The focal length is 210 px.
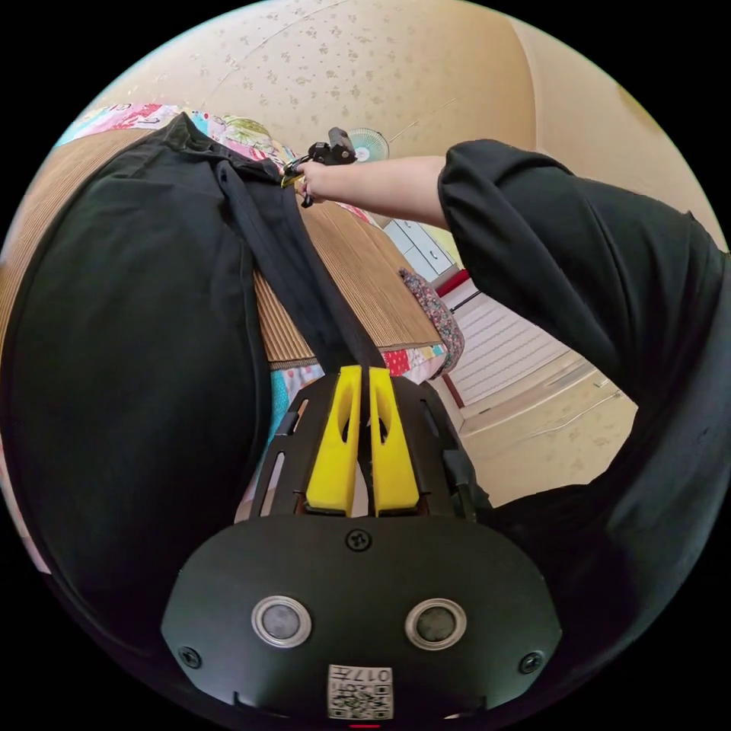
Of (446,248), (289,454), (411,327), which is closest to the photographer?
(289,454)

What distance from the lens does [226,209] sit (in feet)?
0.818

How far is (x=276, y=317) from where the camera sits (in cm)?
26.4

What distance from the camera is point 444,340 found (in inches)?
38.64

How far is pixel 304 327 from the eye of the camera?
281 millimetres

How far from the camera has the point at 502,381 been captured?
262.5 centimetres

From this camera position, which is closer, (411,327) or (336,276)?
(336,276)

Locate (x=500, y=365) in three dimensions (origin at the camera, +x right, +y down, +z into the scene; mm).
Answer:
(1783, -97, 2589)

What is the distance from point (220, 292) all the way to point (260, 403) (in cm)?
12.9

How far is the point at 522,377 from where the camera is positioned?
8.106ft

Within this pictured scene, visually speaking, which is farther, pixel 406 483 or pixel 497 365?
pixel 497 365

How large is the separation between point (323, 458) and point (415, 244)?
8.847ft

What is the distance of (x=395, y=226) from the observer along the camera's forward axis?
89.34 inches

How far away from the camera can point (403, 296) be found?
0.843m

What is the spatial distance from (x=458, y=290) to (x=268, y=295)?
281.1 centimetres

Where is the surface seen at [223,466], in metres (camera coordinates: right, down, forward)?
(-0.127, 0.081, 0.150)

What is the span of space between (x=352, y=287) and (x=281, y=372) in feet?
1.214

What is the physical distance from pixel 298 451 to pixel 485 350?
3.037m

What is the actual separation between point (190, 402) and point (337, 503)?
0.157 m

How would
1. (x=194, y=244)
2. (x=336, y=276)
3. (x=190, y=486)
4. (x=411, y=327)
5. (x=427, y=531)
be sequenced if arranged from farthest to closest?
1. (x=411, y=327)
2. (x=336, y=276)
3. (x=194, y=244)
4. (x=190, y=486)
5. (x=427, y=531)

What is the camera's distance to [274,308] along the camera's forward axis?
0.267m

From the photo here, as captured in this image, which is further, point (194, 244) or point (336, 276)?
point (336, 276)

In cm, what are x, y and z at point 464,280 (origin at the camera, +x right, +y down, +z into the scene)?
(123.2, -118.9, 245.3)
